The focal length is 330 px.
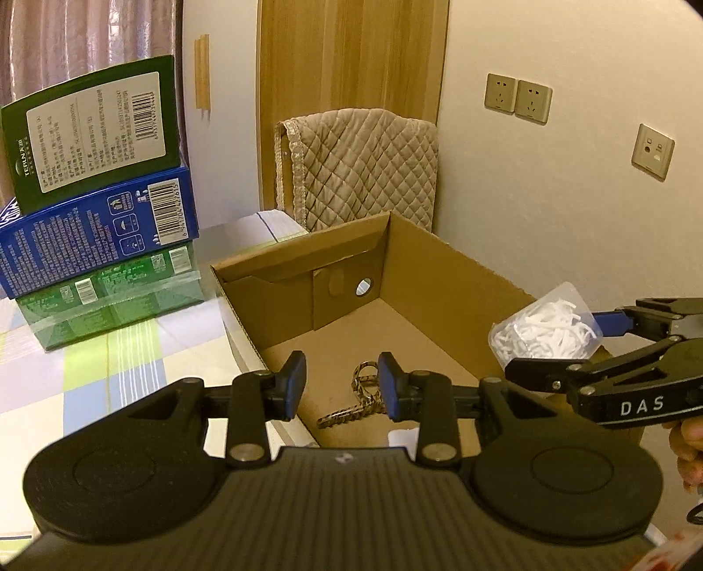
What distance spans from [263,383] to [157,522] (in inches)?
2.54

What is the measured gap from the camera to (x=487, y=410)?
82mm

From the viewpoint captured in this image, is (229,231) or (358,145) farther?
(358,145)

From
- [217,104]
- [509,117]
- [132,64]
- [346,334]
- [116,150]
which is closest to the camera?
[132,64]

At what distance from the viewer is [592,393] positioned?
3.87 inches

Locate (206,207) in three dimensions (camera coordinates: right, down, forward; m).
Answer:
(-0.510, -0.267, 1.124)

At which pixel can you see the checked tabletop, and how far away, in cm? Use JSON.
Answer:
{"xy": [88, 374], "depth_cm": 29.7}

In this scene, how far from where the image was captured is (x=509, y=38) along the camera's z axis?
0.530m

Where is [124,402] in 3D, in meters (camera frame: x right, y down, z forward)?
(-0.239, 0.133, 0.280)

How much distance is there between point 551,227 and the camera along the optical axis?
639 mm

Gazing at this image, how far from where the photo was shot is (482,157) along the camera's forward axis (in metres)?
0.732

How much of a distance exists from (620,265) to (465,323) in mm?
505

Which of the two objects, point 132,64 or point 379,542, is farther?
point 132,64

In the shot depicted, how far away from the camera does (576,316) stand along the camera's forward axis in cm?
18.5

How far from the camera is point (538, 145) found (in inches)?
23.48

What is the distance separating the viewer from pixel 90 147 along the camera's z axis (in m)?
0.237

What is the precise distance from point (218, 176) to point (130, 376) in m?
0.690

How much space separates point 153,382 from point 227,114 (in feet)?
1.996
